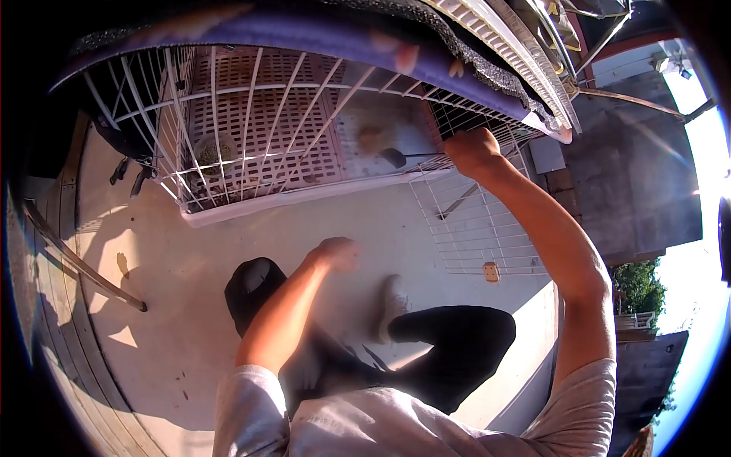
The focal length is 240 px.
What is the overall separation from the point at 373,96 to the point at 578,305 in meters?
0.906

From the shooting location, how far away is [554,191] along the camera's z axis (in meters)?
2.351

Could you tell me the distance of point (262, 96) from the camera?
586mm

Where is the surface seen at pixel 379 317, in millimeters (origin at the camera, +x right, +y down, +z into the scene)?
(-14, 344, 852)

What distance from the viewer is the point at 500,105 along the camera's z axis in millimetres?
207

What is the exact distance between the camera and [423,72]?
11.9cm

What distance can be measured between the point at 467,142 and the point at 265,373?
448mm

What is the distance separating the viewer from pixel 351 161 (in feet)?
2.418

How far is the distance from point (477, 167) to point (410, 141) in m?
0.625

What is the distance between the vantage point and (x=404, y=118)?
89.1 cm

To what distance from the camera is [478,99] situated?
17.6 centimetres

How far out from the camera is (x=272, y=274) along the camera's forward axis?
400 mm

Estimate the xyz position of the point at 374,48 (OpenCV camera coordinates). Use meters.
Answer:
(-0.004, -0.085, 0.088)

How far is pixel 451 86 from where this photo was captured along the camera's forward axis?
5.71 inches

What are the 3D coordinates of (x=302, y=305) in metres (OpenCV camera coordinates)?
(-0.132, 0.129, 0.356)

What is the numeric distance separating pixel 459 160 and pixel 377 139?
0.511m

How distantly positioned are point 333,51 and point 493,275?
0.762m
